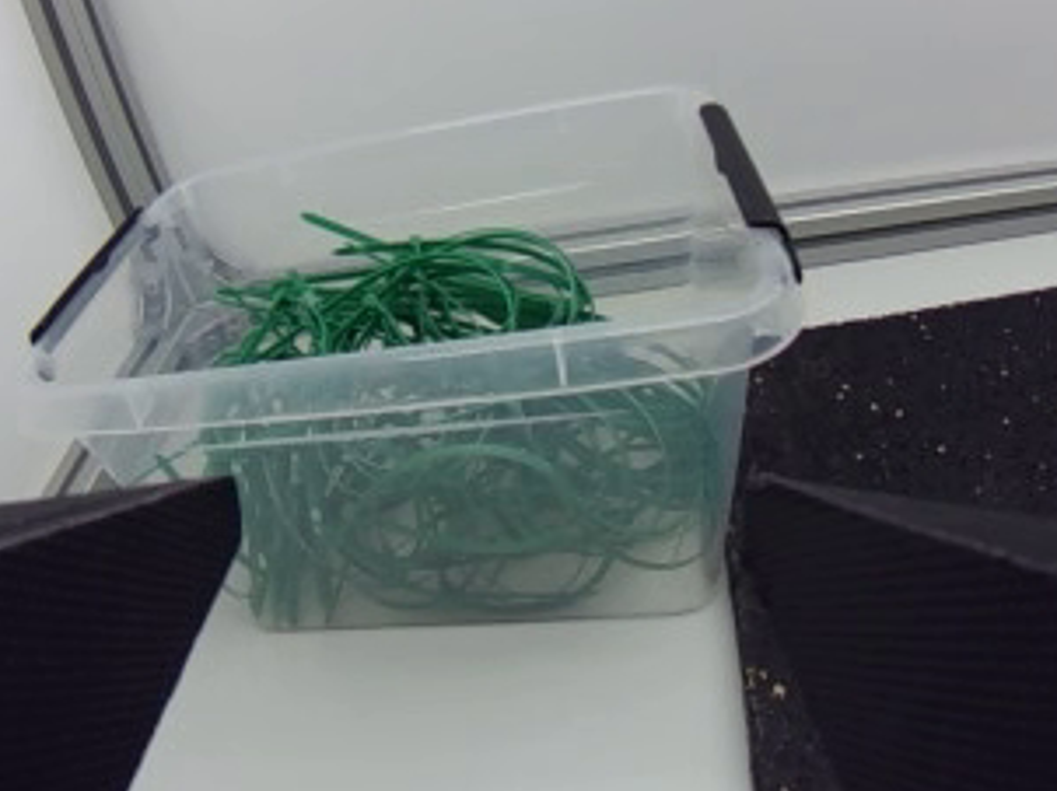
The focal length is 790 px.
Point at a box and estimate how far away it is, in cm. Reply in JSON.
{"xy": [477, 477], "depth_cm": 26.7}
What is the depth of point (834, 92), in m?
0.50
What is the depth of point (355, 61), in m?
0.52
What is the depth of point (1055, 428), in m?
0.32
